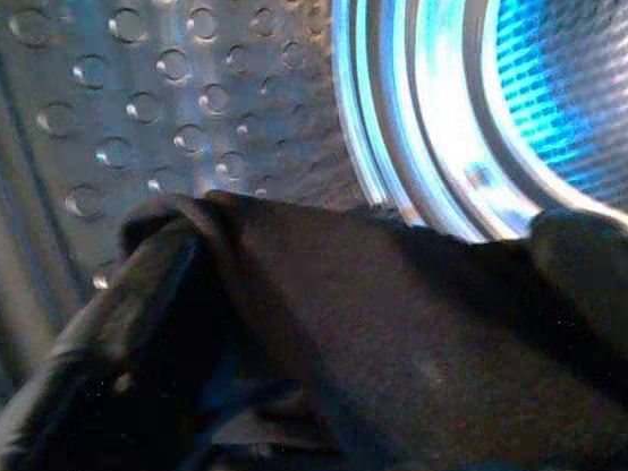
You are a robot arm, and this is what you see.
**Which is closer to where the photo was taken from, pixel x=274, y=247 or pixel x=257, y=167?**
pixel x=274, y=247

